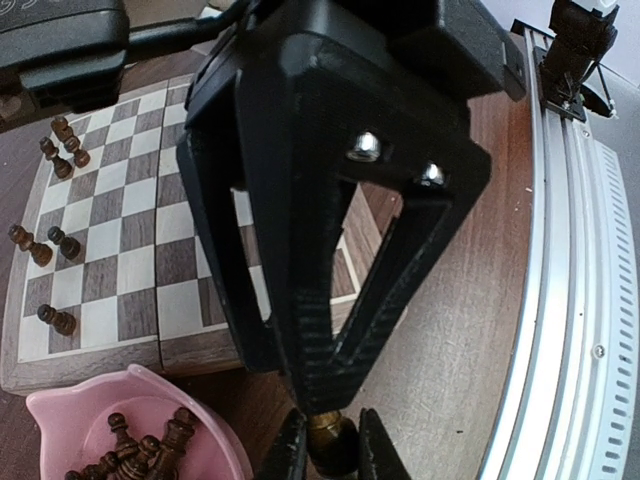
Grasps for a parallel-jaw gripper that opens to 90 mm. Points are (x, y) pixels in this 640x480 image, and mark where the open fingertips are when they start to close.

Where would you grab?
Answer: [[54, 246], [84, 245]]

